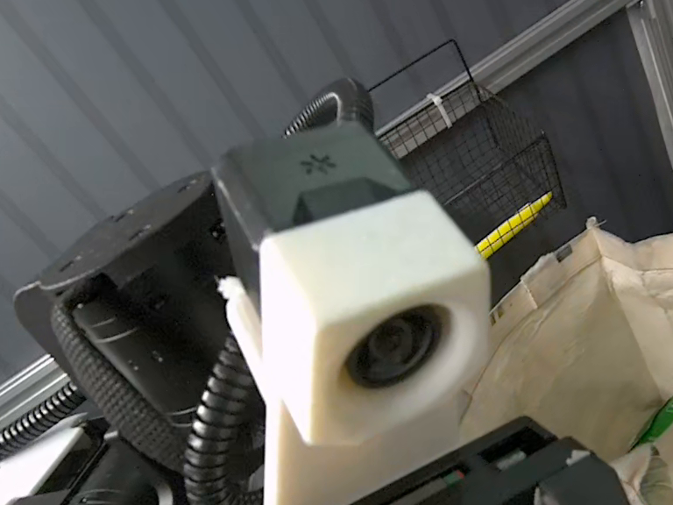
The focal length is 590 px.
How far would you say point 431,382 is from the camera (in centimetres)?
10.2

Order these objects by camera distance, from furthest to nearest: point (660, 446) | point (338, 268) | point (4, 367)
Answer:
point (4, 367)
point (660, 446)
point (338, 268)

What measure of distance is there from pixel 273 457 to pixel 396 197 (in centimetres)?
5.8

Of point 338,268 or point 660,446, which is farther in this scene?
point 660,446

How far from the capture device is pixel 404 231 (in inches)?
3.63

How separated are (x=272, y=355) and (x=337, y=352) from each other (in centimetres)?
1.5

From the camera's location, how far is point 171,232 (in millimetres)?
179

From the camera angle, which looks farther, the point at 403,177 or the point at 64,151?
the point at 64,151

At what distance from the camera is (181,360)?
186mm

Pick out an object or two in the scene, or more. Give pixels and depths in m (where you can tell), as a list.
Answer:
- cream canvas tote [610, 338]: 0.543 m
- green packet [669, 416]

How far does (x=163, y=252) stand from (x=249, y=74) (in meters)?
0.500

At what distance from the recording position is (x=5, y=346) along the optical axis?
69.7 centimetres

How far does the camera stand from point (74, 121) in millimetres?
648

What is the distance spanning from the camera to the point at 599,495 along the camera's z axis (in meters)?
0.124

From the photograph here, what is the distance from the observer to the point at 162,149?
2.168ft

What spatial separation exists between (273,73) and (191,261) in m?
0.499

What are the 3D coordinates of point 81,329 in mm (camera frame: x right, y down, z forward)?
(-67, 22, 186)

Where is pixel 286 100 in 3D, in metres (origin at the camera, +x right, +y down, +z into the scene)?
(-0.041, -0.141, 0.660)
